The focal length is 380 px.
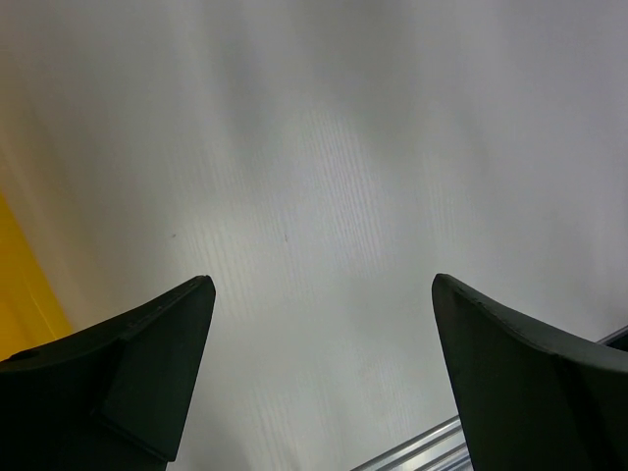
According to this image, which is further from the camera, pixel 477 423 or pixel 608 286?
pixel 608 286

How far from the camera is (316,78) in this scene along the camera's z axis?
0.955 feet

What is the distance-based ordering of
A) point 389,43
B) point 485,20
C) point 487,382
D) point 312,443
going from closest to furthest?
point 487,382, point 389,43, point 485,20, point 312,443

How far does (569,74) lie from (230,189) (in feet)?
1.160

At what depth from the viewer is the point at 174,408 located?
0.367 feet

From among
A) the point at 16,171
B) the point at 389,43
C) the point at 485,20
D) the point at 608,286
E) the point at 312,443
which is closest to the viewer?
the point at 16,171

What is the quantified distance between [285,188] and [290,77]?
0.084 m

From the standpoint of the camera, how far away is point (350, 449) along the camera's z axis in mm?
401

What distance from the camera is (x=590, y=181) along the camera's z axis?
0.427 meters

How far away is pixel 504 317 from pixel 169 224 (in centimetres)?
24.2

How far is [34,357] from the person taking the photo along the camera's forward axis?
72 millimetres

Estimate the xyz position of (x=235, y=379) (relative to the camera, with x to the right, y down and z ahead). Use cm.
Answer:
(-7.3, 12.4, 33.0)

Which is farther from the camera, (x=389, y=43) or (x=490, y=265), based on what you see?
(x=490, y=265)

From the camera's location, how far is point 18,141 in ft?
0.771

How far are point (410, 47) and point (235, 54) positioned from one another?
0.470 feet

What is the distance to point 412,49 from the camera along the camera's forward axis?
0.312m

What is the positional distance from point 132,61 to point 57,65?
0.141ft

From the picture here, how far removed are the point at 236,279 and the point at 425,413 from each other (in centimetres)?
27.5

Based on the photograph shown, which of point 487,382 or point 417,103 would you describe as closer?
point 487,382

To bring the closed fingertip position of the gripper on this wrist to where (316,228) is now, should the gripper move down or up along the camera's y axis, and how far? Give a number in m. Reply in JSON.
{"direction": "up", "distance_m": 0.026}

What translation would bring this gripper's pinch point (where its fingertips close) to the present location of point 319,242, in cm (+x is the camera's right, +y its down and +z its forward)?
(-0.1, -1.3, 17.7)

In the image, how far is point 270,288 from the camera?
0.321 m

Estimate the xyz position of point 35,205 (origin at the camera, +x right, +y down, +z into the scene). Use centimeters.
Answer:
(-18.4, -2.0, 24.7)

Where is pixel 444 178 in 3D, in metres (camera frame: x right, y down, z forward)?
(0.117, -0.054, 0.355)

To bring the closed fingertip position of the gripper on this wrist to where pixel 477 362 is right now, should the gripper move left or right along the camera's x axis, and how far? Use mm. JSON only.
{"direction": "right", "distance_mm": 43}

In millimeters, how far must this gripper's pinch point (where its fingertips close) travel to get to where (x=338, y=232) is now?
183

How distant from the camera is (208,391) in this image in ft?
1.064
